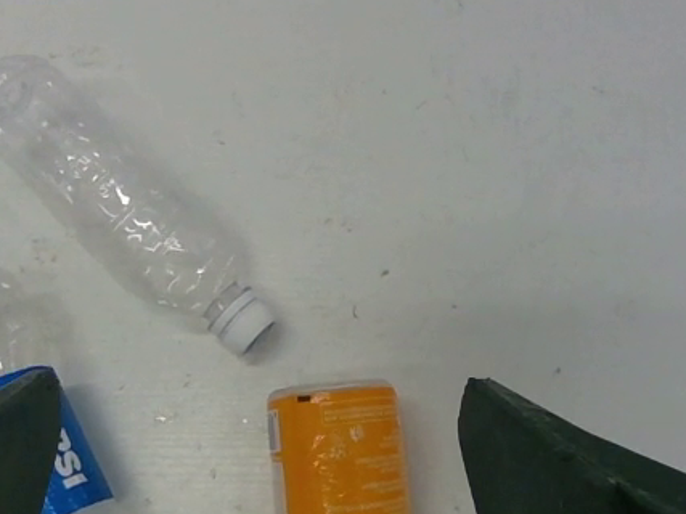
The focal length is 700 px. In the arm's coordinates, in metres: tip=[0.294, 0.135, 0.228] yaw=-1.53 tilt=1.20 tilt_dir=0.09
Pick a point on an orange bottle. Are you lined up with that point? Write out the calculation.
Orange bottle: pixel (339, 473)
Spot straight below the gripper: (302, 461)
Offset right in the picture ≈ 0.016 m
Offset up in the picture ≈ -0.005 m
Picture right, in the arm's axes = (cos(yaw), sin(yaw)) = (cos(-1.53), sin(-1.53)) = (0.041, -0.999)
Picture up, in the arm's axes = (-sin(yaw), cos(yaw)) = (0.999, 0.041)
Move = offset right × picture right + offset up × picture up = 0.016 × (0.041, -0.999) + (-0.005) × (0.999, 0.041) = (-0.004, -0.016) m
Target = tip + move = (0.294, 0.135) + (-0.004, -0.016) = (0.290, 0.119) m
Length of the move = √((-0.004)² + (-0.016)²) = 0.016 m
Lined up (within 0.02 m)? 0.016 < 0.02, so yes
